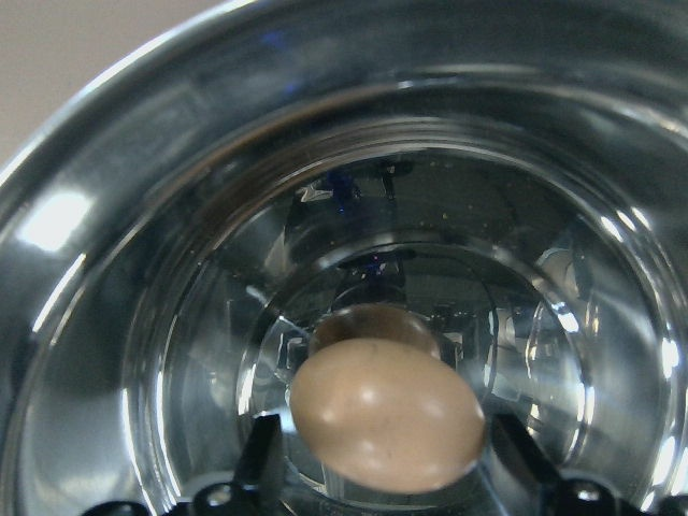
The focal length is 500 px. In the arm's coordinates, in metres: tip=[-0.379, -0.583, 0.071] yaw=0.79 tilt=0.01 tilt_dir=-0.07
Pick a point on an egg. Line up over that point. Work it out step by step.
Egg: pixel (387, 414)
Where the gripper would land: (385, 438)
Offset right in the image ≈ -0.001 m
Offset up in the image ≈ 0.020 m
Image right, in the arm's axes = (cos(yaw), sin(yaw)) = (cos(0.79), sin(0.79)) = (0.704, 0.710)
Image up, in the arm's axes = (-sin(yaw), cos(yaw)) = (-0.710, 0.704)
Move = offset right * image right + offset up * image up = -0.001 * (0.704, 0.710) + 0.020 * (-0.710, 0.704) = (-0.015, 0.013) m
Goal = tip + move = (-0.379, -0.583) + (-0.015, 0.013) = (-0.394, -0.570) m
Length of the move = sqrt((-0.015)^2 + 0.013^2) = 0.01985 m
Lined up before the move (within 0.02 m)? 0.01985 < 0.02, so yes
